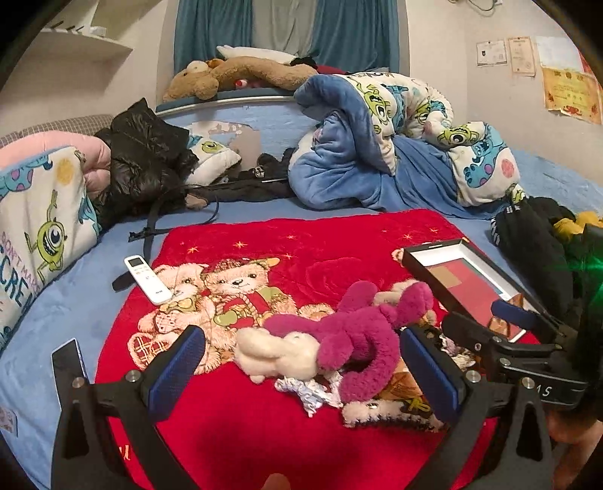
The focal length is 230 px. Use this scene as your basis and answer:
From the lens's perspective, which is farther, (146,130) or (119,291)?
(146,130)

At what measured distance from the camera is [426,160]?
80.6 centimetres

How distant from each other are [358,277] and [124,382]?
444mm

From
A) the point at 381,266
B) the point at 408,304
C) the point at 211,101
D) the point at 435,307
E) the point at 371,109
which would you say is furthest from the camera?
the point at 211,101

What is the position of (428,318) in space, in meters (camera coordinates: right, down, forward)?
(0.199, 0.094, 0.317)

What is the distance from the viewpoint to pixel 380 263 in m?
0.50

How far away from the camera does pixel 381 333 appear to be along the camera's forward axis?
0.712ft

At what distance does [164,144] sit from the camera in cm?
80.9

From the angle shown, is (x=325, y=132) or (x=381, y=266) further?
(x=325, y=132)

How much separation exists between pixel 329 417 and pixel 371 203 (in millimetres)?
747

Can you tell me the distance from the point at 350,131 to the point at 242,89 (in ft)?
2.22

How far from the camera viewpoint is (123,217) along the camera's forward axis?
692 mm

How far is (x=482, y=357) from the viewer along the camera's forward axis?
95 millimetres

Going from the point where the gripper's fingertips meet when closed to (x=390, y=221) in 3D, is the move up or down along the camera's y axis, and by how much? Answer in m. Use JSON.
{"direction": "up", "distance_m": 0.154}

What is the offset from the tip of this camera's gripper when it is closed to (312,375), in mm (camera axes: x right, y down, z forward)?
(12, 90, 93)

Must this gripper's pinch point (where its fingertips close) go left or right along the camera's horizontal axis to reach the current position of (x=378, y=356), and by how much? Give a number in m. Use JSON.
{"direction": "right", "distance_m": 0.076}

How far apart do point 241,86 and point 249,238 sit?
962mm

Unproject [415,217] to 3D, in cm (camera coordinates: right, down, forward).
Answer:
(38.5, -14.0, 70.7)

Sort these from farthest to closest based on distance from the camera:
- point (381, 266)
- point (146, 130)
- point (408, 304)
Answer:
point (146, 130) → point (381, 266) → point (408, 304)

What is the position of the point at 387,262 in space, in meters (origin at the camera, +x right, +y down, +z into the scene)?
(0.199, 0.008, 0.510)

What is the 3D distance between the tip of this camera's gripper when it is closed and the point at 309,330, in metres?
0.14

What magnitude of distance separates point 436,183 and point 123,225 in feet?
4.12

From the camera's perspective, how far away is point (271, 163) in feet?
3.73

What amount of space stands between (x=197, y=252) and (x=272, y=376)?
365 mm

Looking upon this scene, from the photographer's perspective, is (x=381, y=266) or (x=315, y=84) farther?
(x=315, y=84)

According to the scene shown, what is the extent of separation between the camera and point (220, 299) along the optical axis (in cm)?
38.8

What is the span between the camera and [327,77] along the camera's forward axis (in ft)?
2.12
